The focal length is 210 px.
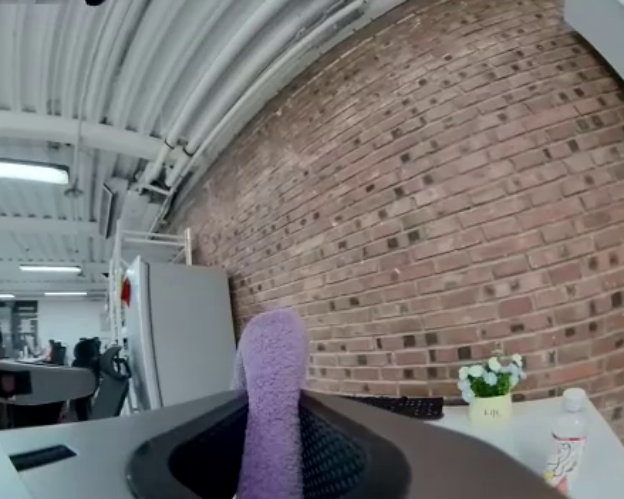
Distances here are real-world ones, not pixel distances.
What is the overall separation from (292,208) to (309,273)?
14.06 inches

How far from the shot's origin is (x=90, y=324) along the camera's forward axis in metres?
2.865

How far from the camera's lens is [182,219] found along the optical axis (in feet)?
6.678

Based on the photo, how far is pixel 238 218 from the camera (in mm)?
1393

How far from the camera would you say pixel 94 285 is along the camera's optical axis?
9.427 feet

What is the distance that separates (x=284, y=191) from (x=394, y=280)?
0.727 m

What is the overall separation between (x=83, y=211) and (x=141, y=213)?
110.4cm

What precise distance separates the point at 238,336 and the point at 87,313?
452.4cm

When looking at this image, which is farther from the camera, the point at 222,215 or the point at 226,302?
the point at 222,215

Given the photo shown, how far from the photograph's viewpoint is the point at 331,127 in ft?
3.375

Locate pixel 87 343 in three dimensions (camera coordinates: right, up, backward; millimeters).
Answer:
(-1796, -697, -1057)

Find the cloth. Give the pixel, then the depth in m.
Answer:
(267, 380), 0.082 m

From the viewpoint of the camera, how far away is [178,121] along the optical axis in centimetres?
123.5

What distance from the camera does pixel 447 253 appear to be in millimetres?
682

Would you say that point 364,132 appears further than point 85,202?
No

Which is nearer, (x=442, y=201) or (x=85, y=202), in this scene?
(x=442, y=201)

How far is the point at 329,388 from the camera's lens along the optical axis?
840mm

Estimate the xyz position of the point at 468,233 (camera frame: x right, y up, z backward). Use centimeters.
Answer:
(51.1, 6.4, -65.1)
